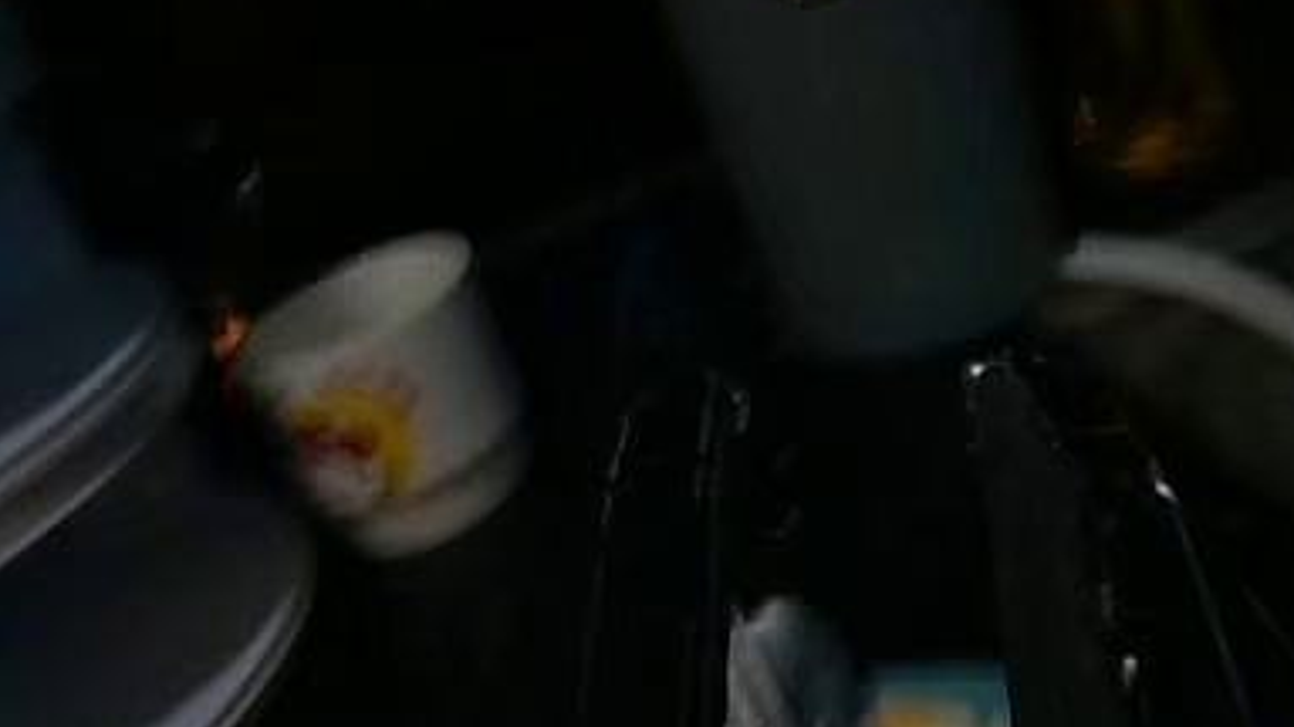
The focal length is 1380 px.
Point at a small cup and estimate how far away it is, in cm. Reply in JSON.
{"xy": [380, 370], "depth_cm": 44.5}
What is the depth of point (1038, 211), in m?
0.475
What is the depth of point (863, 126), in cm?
44.9
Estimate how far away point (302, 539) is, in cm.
46.7
